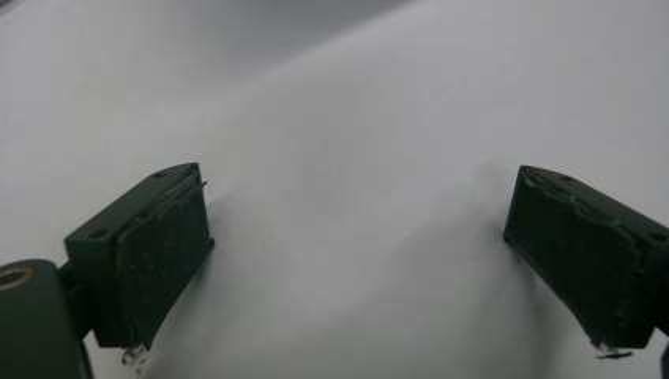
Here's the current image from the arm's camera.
* **estimated depth of the surface at x=291, y=269:** 88 mm
* **the surface at x=491, y=354 distance from the surface at x=469, y=326:** 8 mm
* **closer: the surface at x=456, y=146 or the surface at x=191, y=229:** The surface at x=191, y=229
* **the surface at x=469, y=326 camera depth:** 83 mm
* **distance from camera to the surface at x=491, y=354:** 81 mm
* **farther-by the surface at x=442, y=18 vs the surface at x=336, y=250:** 40 mm
